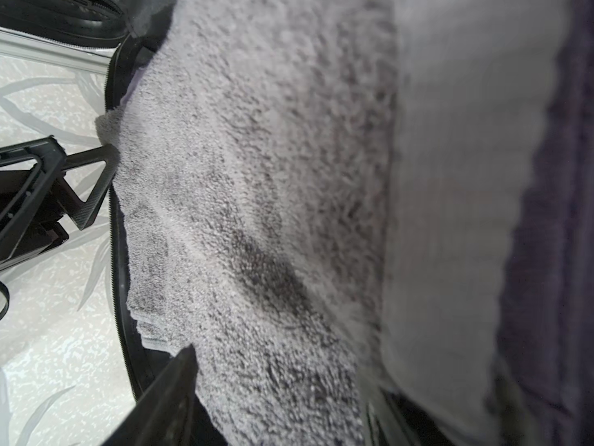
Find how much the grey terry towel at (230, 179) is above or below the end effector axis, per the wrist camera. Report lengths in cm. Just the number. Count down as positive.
-4.4
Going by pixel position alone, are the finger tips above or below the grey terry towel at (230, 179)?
below
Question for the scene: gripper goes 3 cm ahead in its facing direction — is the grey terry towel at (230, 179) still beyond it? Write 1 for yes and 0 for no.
1
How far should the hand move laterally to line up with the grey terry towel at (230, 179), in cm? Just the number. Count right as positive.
-1.6
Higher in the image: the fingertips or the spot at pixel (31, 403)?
the fingertips
